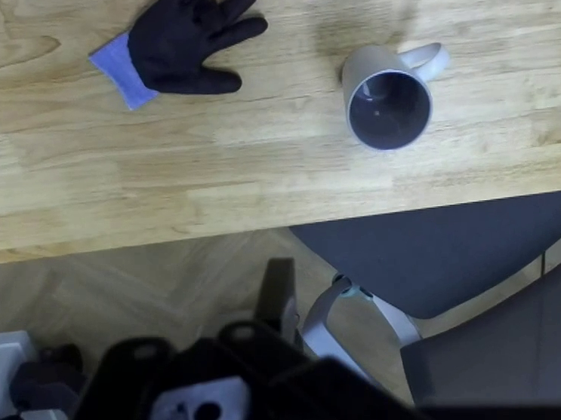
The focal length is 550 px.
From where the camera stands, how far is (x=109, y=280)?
164.6 cm

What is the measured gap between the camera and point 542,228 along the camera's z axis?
1.018 metres

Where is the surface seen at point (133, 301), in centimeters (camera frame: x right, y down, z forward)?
(-42.7, 26.9, 168.5)

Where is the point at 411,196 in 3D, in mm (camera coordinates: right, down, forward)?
(173, -18, 719)

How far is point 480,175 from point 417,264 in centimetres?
38.3

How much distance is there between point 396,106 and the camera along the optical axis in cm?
60.8

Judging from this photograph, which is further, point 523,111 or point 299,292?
point 299,292

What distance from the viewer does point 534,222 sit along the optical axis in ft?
3.321

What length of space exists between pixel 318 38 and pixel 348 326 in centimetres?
122.6

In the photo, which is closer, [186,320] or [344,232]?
[344,232]

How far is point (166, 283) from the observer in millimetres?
1654

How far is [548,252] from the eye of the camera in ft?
4.923

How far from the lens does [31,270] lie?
64.05 inches

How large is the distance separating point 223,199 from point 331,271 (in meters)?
0.958

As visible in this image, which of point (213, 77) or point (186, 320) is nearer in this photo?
point (213, 77)

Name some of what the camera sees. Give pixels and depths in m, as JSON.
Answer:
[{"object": "mug cup", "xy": [386, 105], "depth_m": 0.629}]

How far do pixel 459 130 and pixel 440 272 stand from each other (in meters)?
0.459

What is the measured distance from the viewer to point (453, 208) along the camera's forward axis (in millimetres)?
1001
